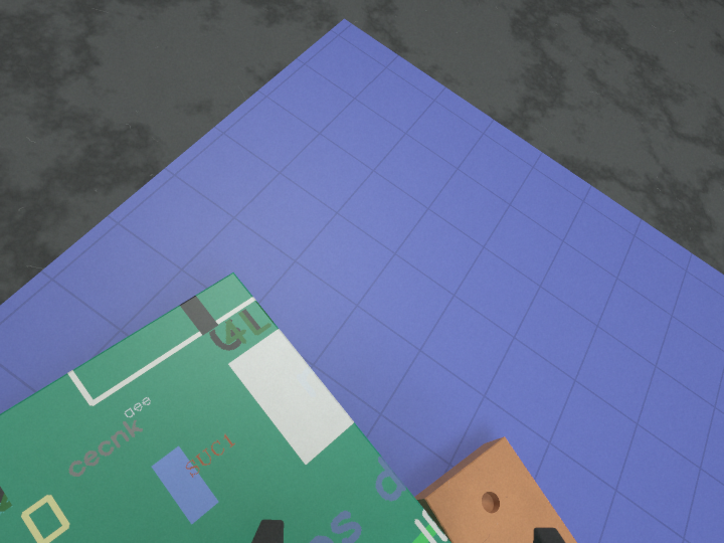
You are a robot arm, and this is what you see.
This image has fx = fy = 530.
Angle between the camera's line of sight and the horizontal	60°
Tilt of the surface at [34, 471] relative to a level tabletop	0°
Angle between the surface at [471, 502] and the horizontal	0°
